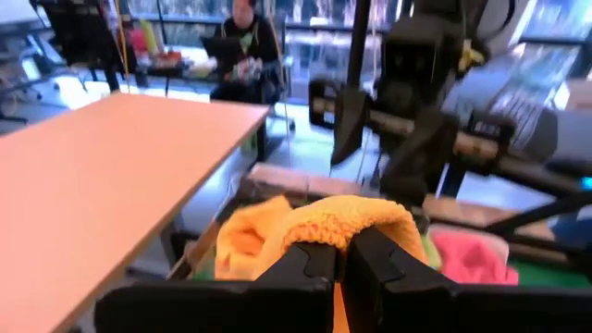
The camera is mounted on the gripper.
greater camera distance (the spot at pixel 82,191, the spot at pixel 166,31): the spot at pixel 166,31
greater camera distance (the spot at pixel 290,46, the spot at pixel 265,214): the spot at pixel 290,46
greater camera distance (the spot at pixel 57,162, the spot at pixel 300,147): the spot at pixel 300,147
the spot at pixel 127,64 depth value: 7 ft
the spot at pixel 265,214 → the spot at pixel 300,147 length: 7 ft
